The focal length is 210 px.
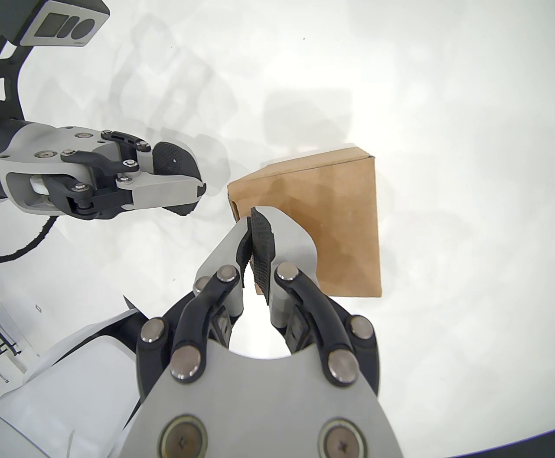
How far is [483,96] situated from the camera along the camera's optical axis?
0.13 metres

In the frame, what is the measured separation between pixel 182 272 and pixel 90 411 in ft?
0.98

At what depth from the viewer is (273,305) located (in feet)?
0.29

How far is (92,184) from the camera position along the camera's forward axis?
0.13m

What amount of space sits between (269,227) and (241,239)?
0.058ft

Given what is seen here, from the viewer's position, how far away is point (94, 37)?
200mm

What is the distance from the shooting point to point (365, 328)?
0.229 feet

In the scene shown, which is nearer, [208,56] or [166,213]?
[208,56]

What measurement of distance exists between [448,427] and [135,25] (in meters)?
0.61

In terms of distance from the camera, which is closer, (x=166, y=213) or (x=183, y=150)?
(x=183, y=150)

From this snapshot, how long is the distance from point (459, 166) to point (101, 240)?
0.45 meters

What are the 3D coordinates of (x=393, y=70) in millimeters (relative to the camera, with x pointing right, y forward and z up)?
(91, 141, 108)

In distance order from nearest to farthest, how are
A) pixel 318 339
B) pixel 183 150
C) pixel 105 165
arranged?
pixel 318 339 → pixel 105 165 → pixel 183 150

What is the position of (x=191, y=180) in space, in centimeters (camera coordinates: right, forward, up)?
(-5.8, 16.0, 3.1)

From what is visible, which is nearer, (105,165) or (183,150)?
(105,165)

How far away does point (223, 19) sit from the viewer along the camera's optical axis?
0.533ft

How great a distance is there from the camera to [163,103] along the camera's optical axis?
0.680ft

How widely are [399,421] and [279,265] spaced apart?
37.7 centimetres

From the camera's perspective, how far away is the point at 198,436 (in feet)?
0.15

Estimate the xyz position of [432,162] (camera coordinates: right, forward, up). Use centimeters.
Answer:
(12.8, 15.3, 4.5)

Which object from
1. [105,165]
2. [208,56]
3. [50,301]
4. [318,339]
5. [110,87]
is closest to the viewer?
[318,339]

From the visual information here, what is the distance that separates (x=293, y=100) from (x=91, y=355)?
0.53 meters

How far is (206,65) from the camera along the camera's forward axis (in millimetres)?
181
